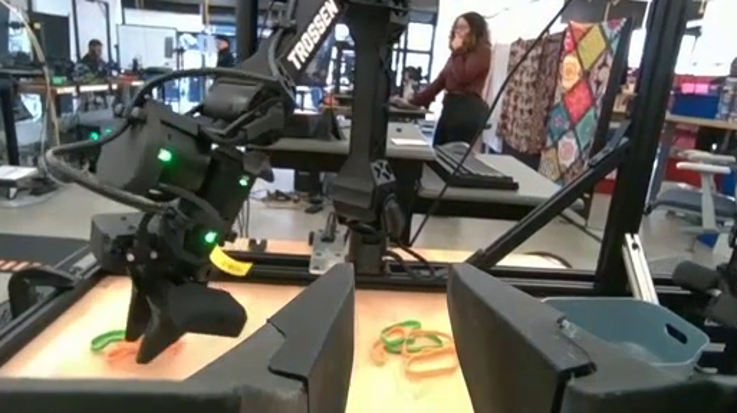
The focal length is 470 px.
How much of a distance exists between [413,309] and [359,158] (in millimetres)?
211

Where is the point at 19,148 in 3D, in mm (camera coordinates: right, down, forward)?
(-2851, -474, 3712)

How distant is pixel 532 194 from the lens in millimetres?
985

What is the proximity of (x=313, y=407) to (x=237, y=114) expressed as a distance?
0.373 meters

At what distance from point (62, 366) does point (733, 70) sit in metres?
4.673

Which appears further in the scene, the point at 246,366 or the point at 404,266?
the point at 404,266

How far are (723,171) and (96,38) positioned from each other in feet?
17.292

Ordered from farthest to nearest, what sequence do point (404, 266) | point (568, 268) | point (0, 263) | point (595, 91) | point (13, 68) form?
point (13, 68)
point (595, 91)
point (0, 263)
point (568, 268)
point (404, 266)

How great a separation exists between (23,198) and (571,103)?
4.139m

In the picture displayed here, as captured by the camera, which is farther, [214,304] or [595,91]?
[595,91]

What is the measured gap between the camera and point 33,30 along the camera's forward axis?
3.930 meters

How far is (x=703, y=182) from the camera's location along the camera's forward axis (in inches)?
109.67

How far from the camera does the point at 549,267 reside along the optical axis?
0.792 m

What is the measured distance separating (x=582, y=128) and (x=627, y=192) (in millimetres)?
2888

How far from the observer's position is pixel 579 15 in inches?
160.50

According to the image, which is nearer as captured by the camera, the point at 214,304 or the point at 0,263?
the point at 214,304

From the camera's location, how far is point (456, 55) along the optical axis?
278.4 centimetres

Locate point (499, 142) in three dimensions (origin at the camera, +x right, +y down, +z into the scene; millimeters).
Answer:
(1381, -675, 4958)

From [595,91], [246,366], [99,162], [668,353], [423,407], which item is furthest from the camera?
[595,91]

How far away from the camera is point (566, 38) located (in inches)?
139.99

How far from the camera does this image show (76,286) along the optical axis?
55.5 cm

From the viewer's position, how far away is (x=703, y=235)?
3.135 metres

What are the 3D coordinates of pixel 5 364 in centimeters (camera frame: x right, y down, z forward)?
(-34.4, 15.0, 42.8)
